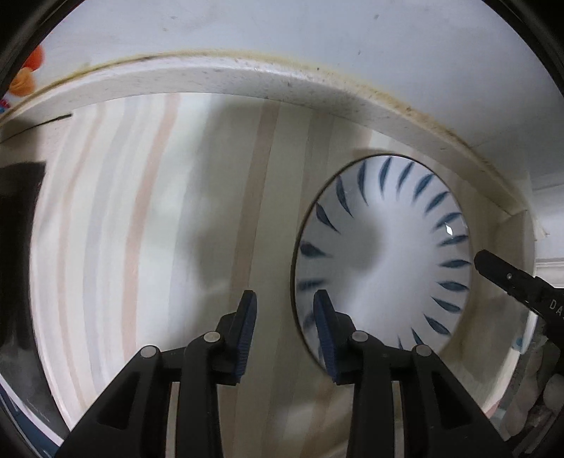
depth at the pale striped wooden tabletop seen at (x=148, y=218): 13 cm
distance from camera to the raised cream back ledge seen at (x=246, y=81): 14 cm
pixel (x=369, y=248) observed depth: 15 cm
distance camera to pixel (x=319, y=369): 14 cm
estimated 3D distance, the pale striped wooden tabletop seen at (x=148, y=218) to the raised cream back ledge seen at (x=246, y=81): 13 cm
